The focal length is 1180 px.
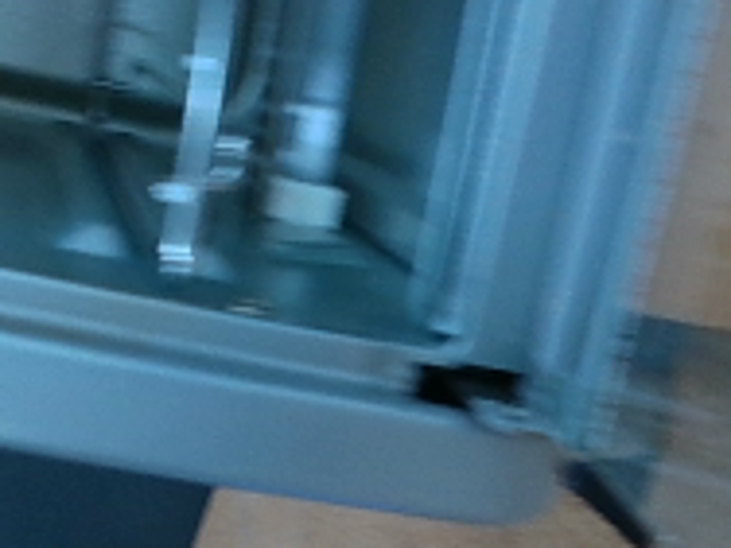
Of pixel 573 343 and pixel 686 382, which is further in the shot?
pixel 686 382

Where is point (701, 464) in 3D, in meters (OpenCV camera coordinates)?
(0.075, 0.043, 0.275)

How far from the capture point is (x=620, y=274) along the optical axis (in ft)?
0.602

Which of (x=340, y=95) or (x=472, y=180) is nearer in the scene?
(x=472, y=180)

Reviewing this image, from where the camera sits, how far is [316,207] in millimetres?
293

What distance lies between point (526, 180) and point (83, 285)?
0.237 feet

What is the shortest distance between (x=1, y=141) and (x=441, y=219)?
15.9 centimetres

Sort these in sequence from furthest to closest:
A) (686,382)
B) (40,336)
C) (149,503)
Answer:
(149,503) → (686,382) → (40,336)

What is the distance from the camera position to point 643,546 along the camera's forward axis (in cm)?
29.2

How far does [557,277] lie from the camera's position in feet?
0.632

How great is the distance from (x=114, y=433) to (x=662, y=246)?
0.094 meters

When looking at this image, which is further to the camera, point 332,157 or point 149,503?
point 149,503

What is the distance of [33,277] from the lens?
18.0 cm

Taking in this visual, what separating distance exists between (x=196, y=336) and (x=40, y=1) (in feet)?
0.772

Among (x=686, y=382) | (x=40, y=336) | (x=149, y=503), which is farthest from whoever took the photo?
(x=149, y=503)

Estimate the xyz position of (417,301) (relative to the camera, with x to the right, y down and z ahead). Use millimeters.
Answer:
(9, 5, 207)

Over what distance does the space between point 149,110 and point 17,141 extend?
8.0 cm

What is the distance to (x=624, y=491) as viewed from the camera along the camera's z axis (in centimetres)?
30.3

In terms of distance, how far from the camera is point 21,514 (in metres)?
0.732

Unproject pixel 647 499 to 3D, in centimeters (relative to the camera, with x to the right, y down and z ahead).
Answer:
(6.7, 5.4, 29.3)

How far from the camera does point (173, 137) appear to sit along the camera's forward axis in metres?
0.394

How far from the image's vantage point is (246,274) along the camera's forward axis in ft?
0.718

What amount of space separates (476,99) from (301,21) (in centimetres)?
11.8
